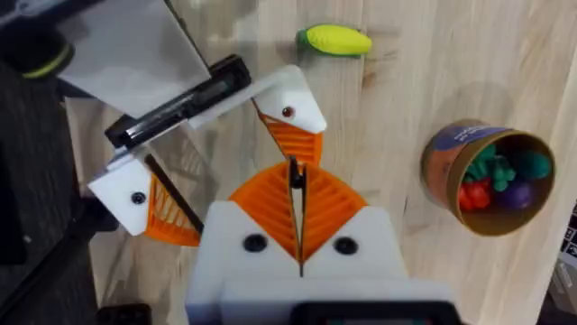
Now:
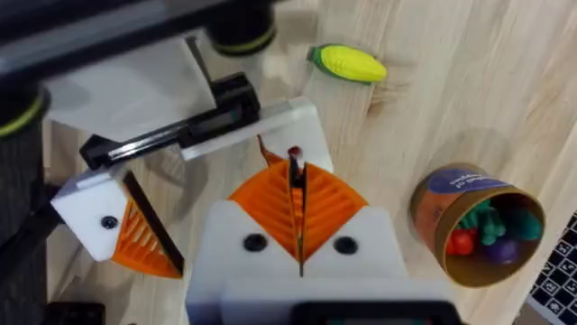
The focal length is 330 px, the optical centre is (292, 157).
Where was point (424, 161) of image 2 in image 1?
[426, 123]
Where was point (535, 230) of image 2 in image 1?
[544, 167]
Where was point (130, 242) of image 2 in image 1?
[159, 217]
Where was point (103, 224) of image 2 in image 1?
[133, 200]
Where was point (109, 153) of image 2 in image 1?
[129, 132]
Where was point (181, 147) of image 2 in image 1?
[188, 118]
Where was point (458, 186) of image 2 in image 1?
[461, 139]
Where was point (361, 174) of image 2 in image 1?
[368, 145]
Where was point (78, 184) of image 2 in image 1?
[108, 167]
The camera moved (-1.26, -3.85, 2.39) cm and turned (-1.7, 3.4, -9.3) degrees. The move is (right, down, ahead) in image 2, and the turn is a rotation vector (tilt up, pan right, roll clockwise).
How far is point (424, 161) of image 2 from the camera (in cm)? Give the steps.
Match in image 1: (426, 123)
Lens distortion: small
Without the rotation = (426, 123) rotated by (1.7, -3.4, 9.3) degrees = (408, 134)
Shift in y = 134 - 161 = -27 px
Pixels from centre = 134 - 157 = -23 px
Depth = (focal length × move down - pixels from centre × move ahead) / shift = (330 × (-3.85) - (-23) × 2.39) / (-27) = (-1270.5 - (-54.97)) / (-27) = -1215.53 / (-27) = 45.0 cm
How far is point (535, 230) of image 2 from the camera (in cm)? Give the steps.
Match in image 1: (544, 167)
Lens distortion: small
Without the rotation = (544, 167) rotated by (1.7, -3.4, 9.3) degrees = (510, 194)
Shift in y = 194 - 230 = -36 px
Pixels from centre = 194 - 157 = 37 px
Depth = (focal length × move down - pixels from centre × move ahead) / shift = (330 × (-3.85) - 37 × 2.39) / (-36) = (-1270.5 - 88.43) / (-36) = -1358.93 / (-36) = 37.7 cm
